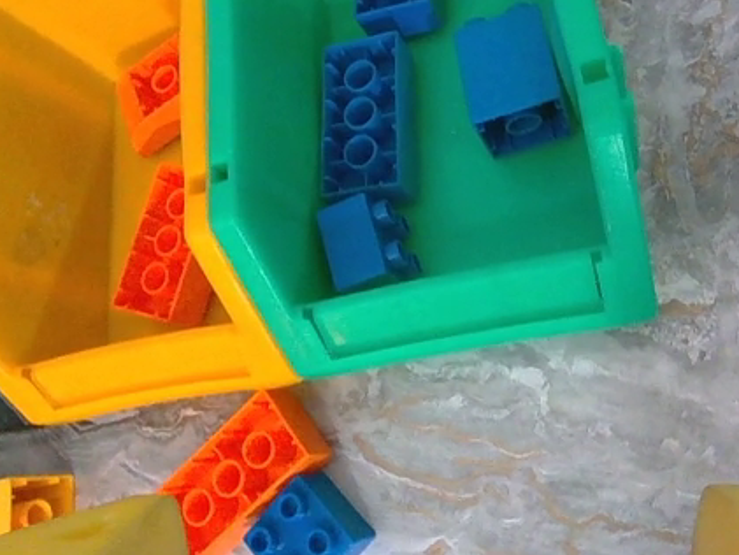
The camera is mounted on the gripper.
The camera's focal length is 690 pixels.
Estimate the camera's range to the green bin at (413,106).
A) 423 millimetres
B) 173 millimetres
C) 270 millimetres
C
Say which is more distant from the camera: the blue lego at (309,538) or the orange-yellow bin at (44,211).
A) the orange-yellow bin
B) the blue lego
A
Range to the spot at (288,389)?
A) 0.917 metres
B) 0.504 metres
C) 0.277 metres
C
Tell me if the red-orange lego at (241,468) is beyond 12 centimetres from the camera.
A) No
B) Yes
B
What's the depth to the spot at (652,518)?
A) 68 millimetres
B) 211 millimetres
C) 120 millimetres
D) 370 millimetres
B
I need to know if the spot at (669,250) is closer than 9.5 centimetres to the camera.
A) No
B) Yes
A
